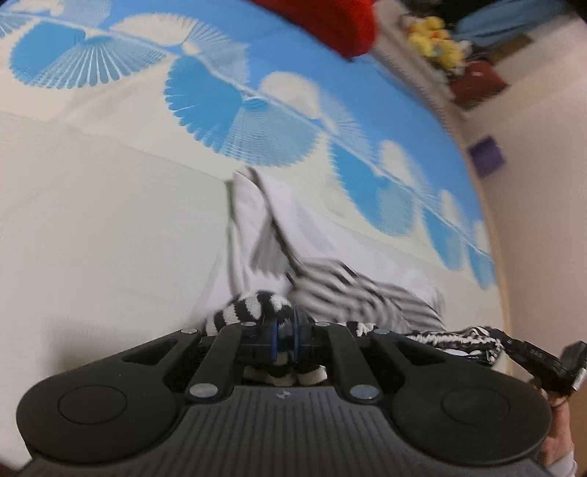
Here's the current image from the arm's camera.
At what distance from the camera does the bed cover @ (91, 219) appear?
~8.3 in
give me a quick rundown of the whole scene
A black gripper reaches over a pale surface with blue fan-shaped patterns, probably a bed. Black and white striped fabric lies in front of it, partly bunched at the jaws. Further back there's something red and some blurry colored items, and another gripper-like device shows at the right edge.
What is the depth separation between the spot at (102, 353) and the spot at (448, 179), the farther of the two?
~25.2 in
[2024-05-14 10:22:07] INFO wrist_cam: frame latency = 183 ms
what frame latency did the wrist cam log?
183 ms
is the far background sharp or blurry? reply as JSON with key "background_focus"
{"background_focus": "blurry"}
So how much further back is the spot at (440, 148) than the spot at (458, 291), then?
~12.8 in
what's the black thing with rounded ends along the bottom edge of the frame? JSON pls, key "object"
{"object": "robot gripper or hand-held gripper"}
